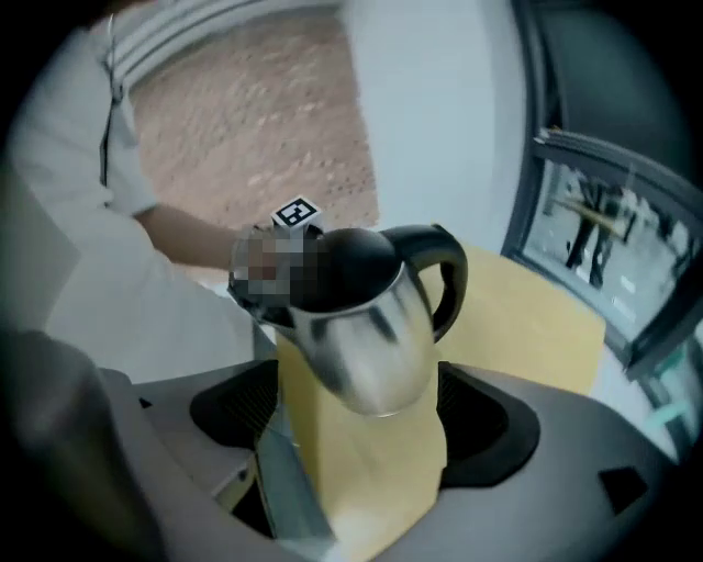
(1) Along the viewing direction, how far away is the spot at (344, 425) in cm? Format: JSON
Solution: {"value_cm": 20.6}
(2) please estimate depth for the spot at (288, 409)
In cm, please. Format: JSON
Solution: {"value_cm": 24.1}
(3) Checking: how far is the spot at (314, 409) from my camera right now in cm? Format: JSON
Solution: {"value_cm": 23.5}
(4) the depth at the spot at (301, 217) in cm? Format: JSON
Solution: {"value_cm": 22.8}
(5) Which is at a greater distance from the camera, the spot at (377, 226) or the spot at (309, 218)? Format: JSON
Solution: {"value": "spot at (377, 226)"}
(6) From the spot at (491, 350), how far is the spot at (377, 226) in cm? Format: JSON
Solution: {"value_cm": 173.4}
(7) What's the depth of the spot at (491, 350) in this frame in cm? Format: JSON
Solution: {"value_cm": 21.3}
